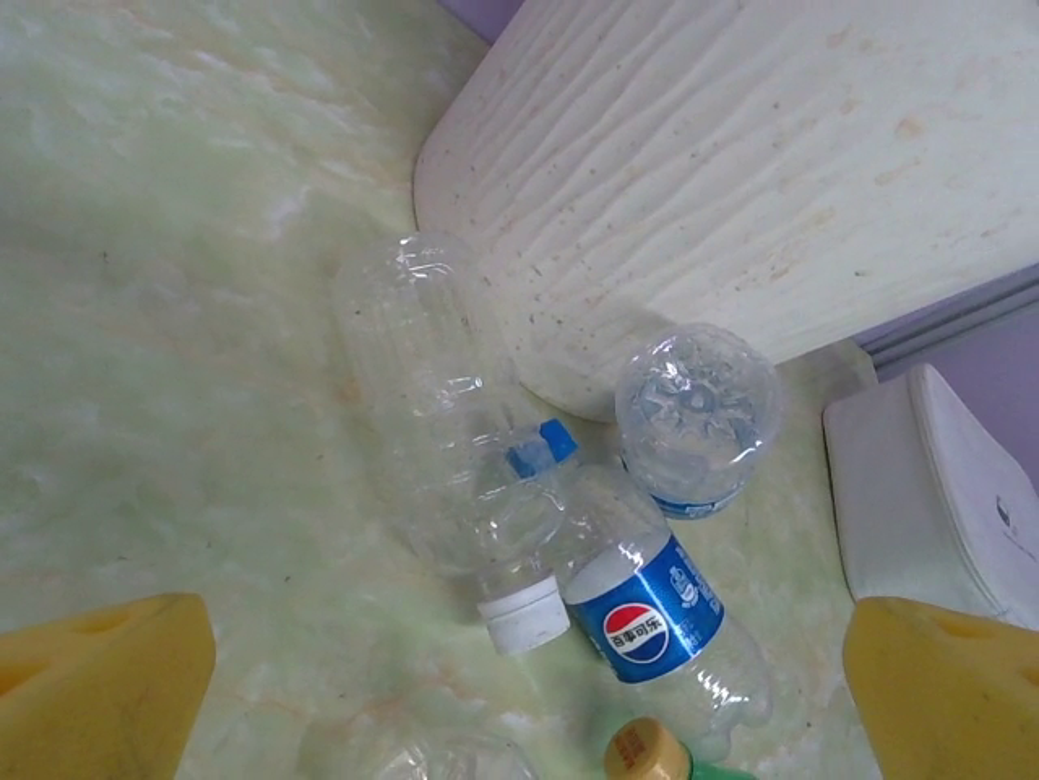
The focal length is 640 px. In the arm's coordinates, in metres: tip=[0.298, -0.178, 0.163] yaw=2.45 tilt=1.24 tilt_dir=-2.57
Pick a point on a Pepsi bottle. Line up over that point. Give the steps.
Pepsi bottle: at (690, 667)
Where the gripper would land: (196, 700)
Error right in the picture ≈ 0.171 m
Error up in the picture ≈ 0.027 m
Picture right, in the arm's axes = (cos(yaw), sin(yaw)) = (cos(2.45), sin(2.45)) = (-0.770, 0.638)
Picture up, in the arm's axes = (-sin(yaw), cos(yaw)) = (-0.638, -0.770)
Move = error right × picture right + error up × picture up = 0.171 × (-0.770, 0.638) + 0.027 × (-0.638, -0.770) = (-0.149, 0.088) m
New position = tip + move = (0.298, -0.178) + (-0.149, 0.088) = (0.149, -0.090) m
Length of the move = √((-0.149)² + 0.088²) = 0.173 m
Lined up before moving (within 0.02 m)? 0.173 ≥ 0.02, so no
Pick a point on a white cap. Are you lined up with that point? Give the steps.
White cap: at (525, 618)
Where the gripper would land: (196, 700)
Error right in the picture ≈ 0.091 m
Error up in the picture ≈ 0.034 m
Picture right, in the arm's axes = (cos(yaw), sin(yaw)) = (cos(2.45), sin(2.45)) = (-0.770, 0.638)
Picture up, in the arm's axes = (-sin(yaw), cos(yaw)) = (-0.638, -0.770)
Move = error right × picture right + error up × picture up = 0.091 × (-0.770, 0.638) + 0.034 × (-0.638, -0.770) = (-0.092, 0.032) m
New position = tip + move = (0.298, -0.178) + (-0.092, 0.032) = (0.206, -0.146) m
Length of the move = √((-0.092)² + 0.032²) = 0.097 m
Lined up (within 0.02 m)? 0.097 ≥ 0.02, so no
